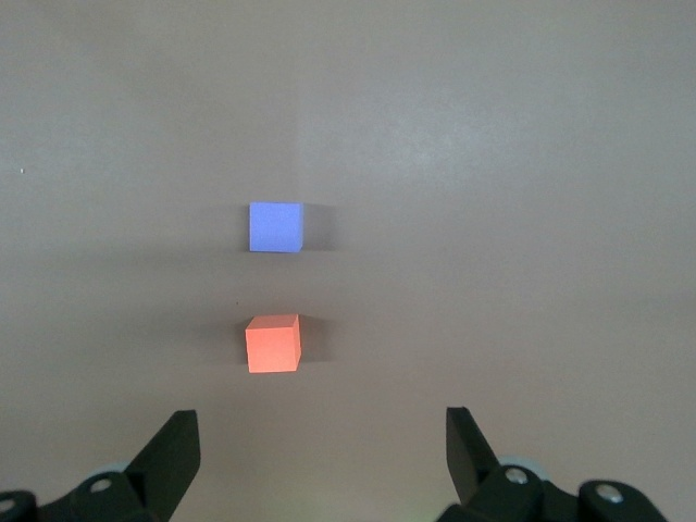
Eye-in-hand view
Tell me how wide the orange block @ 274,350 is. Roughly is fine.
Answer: Roughly 67mm.
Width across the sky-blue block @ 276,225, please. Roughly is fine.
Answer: Just about 64mm.
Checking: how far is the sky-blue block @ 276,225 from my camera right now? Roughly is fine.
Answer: Close to 513mm.
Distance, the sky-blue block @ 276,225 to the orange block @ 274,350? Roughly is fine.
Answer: approx 161mm
